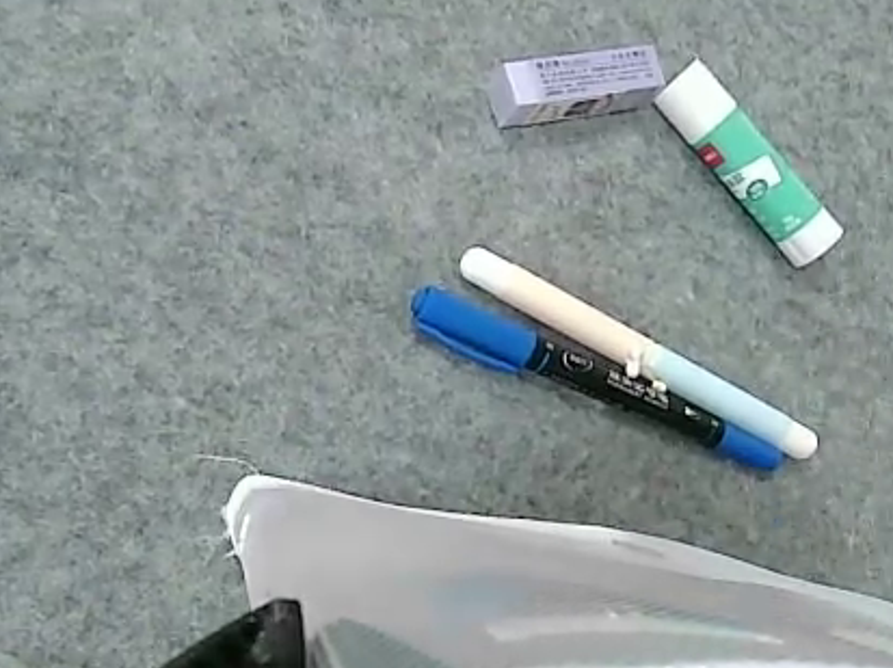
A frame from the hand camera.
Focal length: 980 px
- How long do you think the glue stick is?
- 7.7 cm
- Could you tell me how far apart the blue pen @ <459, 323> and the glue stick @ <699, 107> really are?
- 11.4 cm
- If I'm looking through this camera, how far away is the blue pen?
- 29.3 cm
